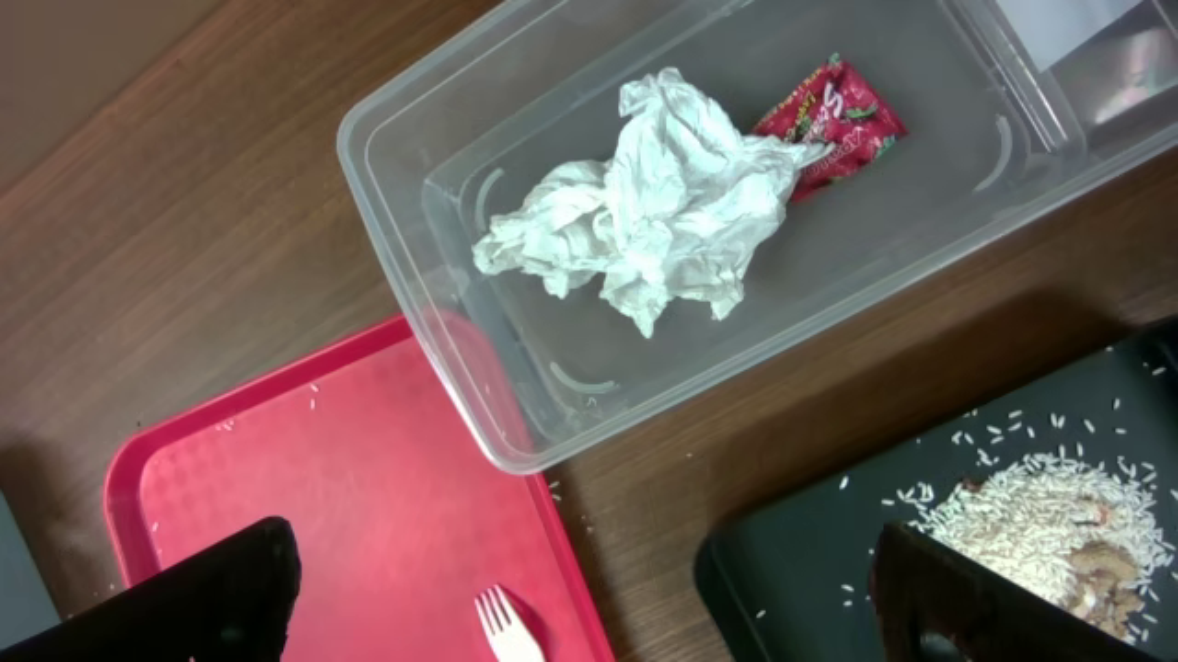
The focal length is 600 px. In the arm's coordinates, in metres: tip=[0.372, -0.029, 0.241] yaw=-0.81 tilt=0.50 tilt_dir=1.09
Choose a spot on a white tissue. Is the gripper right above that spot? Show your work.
White tissue: pixel (656, 217)
Where the gripper would land: (662, 409)
Error right in the image ~ -0.001 m
Error up in the image ~ 0.102 m
Image right, in the arm's axes = (cos(yaw), sin(yaw)) = (cos(-0.81), sin(-0.81)) = (0.689, -0.724)
Image up, in the arm's axes = (-sin(yaw), cos(yaw)) = (0.724, 0.689)
Move = error right * image right + error up * image up = -0.001 * (0.689, -0.724) + 0.102 * (0.724, 0.689) = (0.073, 0.071) m
Target = tip + move = (0.372, -0.029) + (0.073, 0.071) = (0.445, 0.042) m
Length of the move = sqrt(0.073**2 + 0.071**2) = 0.102 m
Lined up (within 0.02 m)? 0.102 >= 0.02, so no
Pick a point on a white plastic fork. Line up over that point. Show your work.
White plastic fork: pixel (508, 631)
Where the gripper would land: (662, 409)
Error right in the image ~ -0.091 m
Error up in the image ~ -0.133 m
Image right, in the arm's axes = (cos(yaw), sin(yaw)) = (cos(-0.81), sin(-0.81)) = (0.689, -0.724)
Image up, in the arm's axes = (-sin(yaw), cos(yaw)) = (0.724, 0.689)
Move = error right * image right + error up * image up = -0.091 * (0.689, -0.724) + (-0.133) * (0.724, 0.689) = (-0.159, -0.026) m
Target = tip + move = (0.372, -0.029) + (-0.159, -0.026) = (0.213, -0.055) m
Length of the move = sqrt((-0.159)**2 + (-0.026)**2) = 0.161 m
Lined up before moving (within 0.02 m)? 0.161 >= 0.02, so no
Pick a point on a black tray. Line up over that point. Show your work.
Black tray: pixel (779, 561)
Where the gripper would land: (662, 409)
Error right in the image ~ 0.064 m
Error up in the image ~ -0.081 m
Image right, in the arm's axes = (cos(yaw), sin(yaw)) = (cos(-0.81), sin(-0.81)) = (0.689, -0.724)
Image up, in the arm's axes = (-sin(yaw), cos(yaw)) = (0.724, 0.689)
Move = error right * image right + error up * image up = 0.064 * (0.689, -0.724) + (-0.081) * (0.724, 0.689) = (-0.015, -0.102) m
Target = tip + move = (0.372, -0.029) + (-0.015, -0.102) = (0.357, -0.131) m
Length of the move = sqrt((-0.015)**2 + (-0.102)**2) = 0.103 m
Lined up before moving (within 0.02 m)? 0.103 >= 0.02, so no
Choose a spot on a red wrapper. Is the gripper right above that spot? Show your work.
Red wrapper: pixel (836, 113)
Where the gripper would land: (662, 409)
Error right in the image ~ 0.091 m
Error up in the image ~ 0.156 m
Image right, in the arm's axes = (cos(yaw), sin(yaw)) = (cos(-0.81), sin(-0.81)) = (0.689, -0.724)
Image up, in the arm's axes = (-sin(yaw), cos(yaw)) = (0.724, 0.689)
Move = error right * image right + error up * image up = 0.091 * (0.689, -0.724) + 0.156 * (0.724, 0.689) = (0.176, 0.042) m
Target = tip + move = (0.372, -0.029) + (0.176, 0.042) = (0.548, 0.013) m
Length of the move = sqrt(0.176**2 + 0.042**2) = 0.181 m
Lined up (within 0.02 m)? 0.181 >= 0.02, so no
